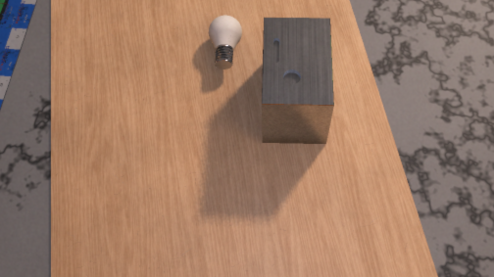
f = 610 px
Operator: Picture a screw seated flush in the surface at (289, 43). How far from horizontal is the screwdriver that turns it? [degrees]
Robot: 90
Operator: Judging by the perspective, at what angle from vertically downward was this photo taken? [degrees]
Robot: 25
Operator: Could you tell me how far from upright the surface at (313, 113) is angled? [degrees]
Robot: 0
